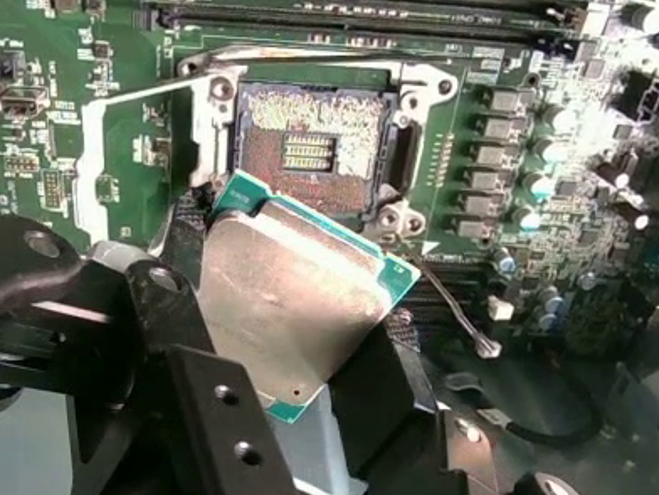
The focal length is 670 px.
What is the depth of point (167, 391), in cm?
8.9
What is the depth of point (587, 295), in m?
0.29
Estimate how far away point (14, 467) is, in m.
0.24
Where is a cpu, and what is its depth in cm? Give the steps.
Pixel: (298, 298)
Opposite edges: (212, 225), (354, 350)
Span in pixels = √((354 - 212)² + (350 - 225)²) = 189 px
Real span ≈ 4.1 cm
Distance from the camera = focal length × real span / span in pixels = 670 × 4.1 / 189 = 14.5 cm
